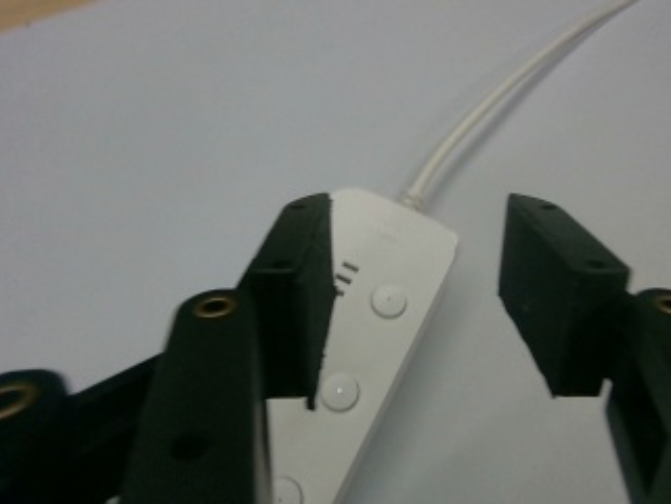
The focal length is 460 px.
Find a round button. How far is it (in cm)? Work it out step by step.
Position in the image: (340, 393)
Edges: (340, 374), (340, 410)
Apparent size = 410 − 374 = 36 px
True size ≈ 1.3 cm
Depth = focal length × true size ÷ apparent size = 460 × 1.3 ÷ 36 = 16.6 cm
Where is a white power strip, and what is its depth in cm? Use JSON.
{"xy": [393, 244], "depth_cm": 20.8}
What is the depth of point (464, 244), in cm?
24.4
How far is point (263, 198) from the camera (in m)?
0.26
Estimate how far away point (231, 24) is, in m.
0.33
